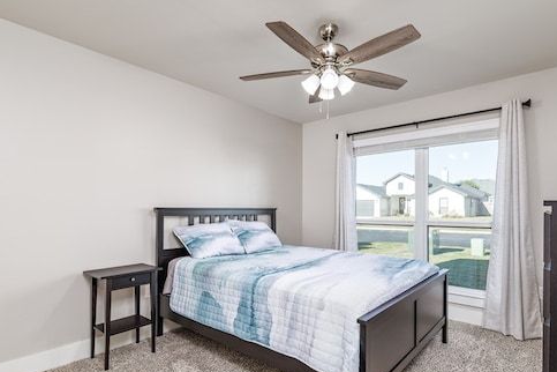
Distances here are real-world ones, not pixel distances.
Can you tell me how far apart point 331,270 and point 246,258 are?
918 millimetres

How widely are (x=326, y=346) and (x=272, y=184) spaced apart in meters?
2.91

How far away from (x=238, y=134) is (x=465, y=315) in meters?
3.39

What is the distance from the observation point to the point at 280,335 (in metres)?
1.99

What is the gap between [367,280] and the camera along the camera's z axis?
2114 millimetres

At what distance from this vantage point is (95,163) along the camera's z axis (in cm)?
283

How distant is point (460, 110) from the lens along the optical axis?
349 cm

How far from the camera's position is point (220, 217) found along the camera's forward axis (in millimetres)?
3708

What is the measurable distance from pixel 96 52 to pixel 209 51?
3.21 ft

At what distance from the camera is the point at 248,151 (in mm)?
4192

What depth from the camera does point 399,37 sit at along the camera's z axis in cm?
182

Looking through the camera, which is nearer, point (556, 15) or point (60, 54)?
point (556, 15)

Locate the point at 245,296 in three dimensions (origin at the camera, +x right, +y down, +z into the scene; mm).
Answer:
(-237, 807, 2266)

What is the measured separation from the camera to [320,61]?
7.29ft

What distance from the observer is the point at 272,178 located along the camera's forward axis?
4.49m

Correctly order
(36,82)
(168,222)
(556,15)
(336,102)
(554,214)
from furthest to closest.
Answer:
(336,102)
(168,222)
(36,82)
(556,15)
(554,214)

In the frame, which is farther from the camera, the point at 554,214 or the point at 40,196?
the point at 40,196

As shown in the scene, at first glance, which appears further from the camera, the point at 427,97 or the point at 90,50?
the point at 427,97

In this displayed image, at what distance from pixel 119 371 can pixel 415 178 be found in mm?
3607

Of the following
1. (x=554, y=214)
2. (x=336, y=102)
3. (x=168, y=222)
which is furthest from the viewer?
(x=336, y=102)

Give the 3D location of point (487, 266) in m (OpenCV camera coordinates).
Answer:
(2.33, 0.90, 3.34)

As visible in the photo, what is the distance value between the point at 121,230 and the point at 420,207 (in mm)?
3304

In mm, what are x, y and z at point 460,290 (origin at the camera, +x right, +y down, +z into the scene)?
(2119, 1213, 3471)
